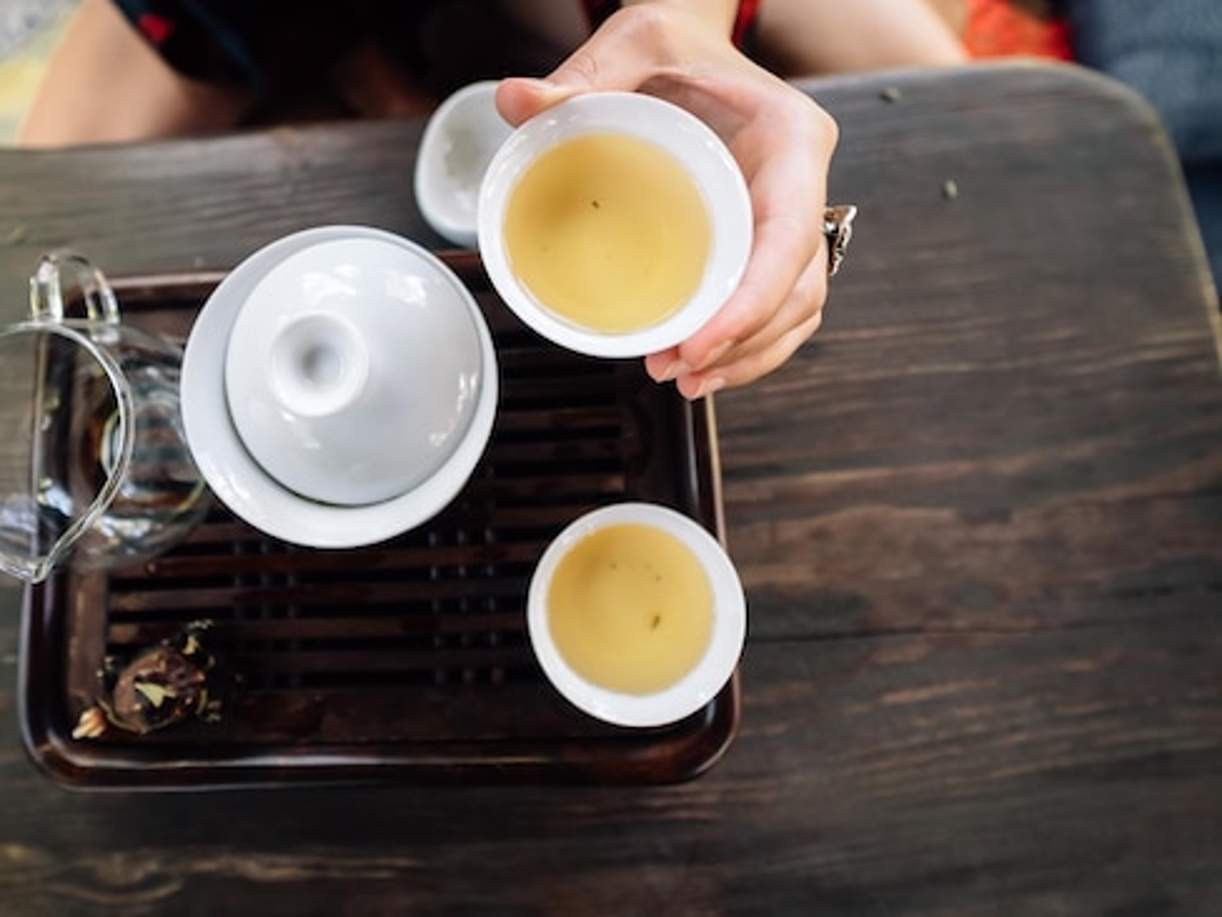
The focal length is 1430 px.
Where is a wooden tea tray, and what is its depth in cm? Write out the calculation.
Pixel: (386, 605)
Opposite edges: (21, 720), (717, 499)
Span in pixels = √((717 − 21)² + (720 − 499)²) = 730 px
Actual span ≈ 23.7 cm
Depth = focal length × actual span ÷ span in pixels = 1430 × 23.7 ÷ 730 = 46.4 cm
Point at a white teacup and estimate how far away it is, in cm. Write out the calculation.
Pixel: (614, 224)
Opposite edges: (479, 206), (752, 244)
Span in pixels = √((752 − 479)² + (244 − 206)²) = 276 px
Actual span ≈ 7.9 cm
Depth = focal length × actual span ÷ span in pixels = 1430 × 7.9 ÷ 276 = 40.9 cm
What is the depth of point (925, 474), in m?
0.49
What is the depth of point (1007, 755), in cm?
47.1
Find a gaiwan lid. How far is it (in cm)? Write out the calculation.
Pixel: (339, 387)
Opposite edges: (259, 529), (419, 246)
Span in pixels = √((419 − 259)² + (529 − 246)²) = 325 px
Actual span ≈ 9.2 cm
Depth = focal length × actual span ÷ span in pixels = 1430 × 9.2 ÷ 325 = 40.5 cm
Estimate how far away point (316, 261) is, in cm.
40.7
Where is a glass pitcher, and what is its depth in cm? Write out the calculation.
Pixel: (58, 437)
Opposite edges: (46, 577), (76, 254)
Span in pixels = √((76 − 46)² + (577 − 254)²) = 324 px
Actual span ≈ 10.3 cm
Depth = focal length × actual span ÷ span in pixels = 1430 × 10.3 ÷ 324 = 45.5 cm
